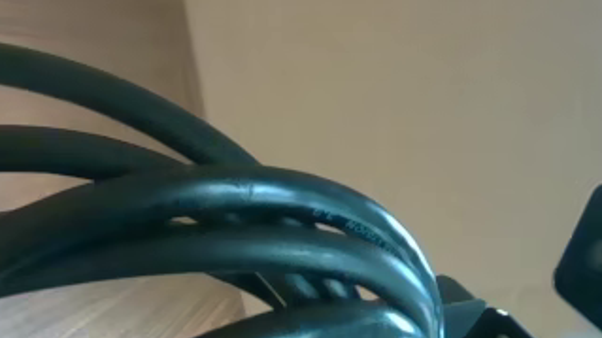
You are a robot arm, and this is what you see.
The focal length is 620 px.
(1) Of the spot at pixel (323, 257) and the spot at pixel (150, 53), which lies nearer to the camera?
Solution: The spot at pixel (323, 257)
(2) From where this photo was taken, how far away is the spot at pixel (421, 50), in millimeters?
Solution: 771 mm
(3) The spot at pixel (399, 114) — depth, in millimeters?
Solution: 796 mm
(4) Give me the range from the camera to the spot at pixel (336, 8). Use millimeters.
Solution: 790 mm
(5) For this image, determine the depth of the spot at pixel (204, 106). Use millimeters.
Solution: 871 mm
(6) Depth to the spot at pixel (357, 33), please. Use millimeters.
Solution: 789 mm
